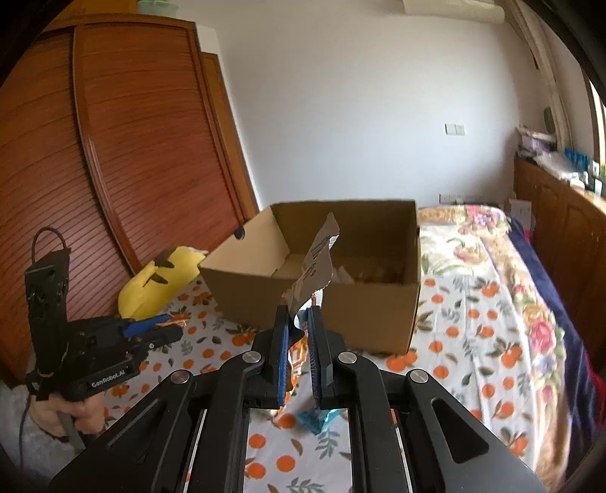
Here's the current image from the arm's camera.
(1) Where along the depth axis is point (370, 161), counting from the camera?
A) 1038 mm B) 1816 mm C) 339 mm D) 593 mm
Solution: B)
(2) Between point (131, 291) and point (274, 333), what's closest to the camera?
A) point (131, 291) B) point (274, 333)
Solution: B)
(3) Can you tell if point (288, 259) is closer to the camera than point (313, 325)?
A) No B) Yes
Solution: A)
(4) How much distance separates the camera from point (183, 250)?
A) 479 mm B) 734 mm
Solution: B)
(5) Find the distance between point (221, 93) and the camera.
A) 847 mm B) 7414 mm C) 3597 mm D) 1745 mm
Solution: D)
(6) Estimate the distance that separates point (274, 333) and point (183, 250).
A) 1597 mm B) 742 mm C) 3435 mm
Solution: B)
